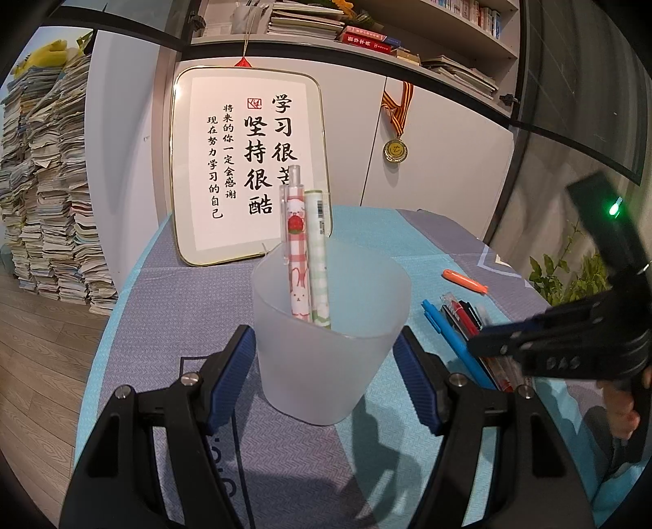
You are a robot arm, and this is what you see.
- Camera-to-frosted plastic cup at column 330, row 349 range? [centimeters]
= 9
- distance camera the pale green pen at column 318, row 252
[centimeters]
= 13
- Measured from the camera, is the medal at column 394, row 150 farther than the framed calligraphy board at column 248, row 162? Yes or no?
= yes
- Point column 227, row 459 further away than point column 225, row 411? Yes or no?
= yes
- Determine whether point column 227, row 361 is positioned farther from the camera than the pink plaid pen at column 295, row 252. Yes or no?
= no
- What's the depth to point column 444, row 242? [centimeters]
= 40
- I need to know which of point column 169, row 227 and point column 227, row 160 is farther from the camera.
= point column 169, row 227
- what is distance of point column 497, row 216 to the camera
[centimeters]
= 78
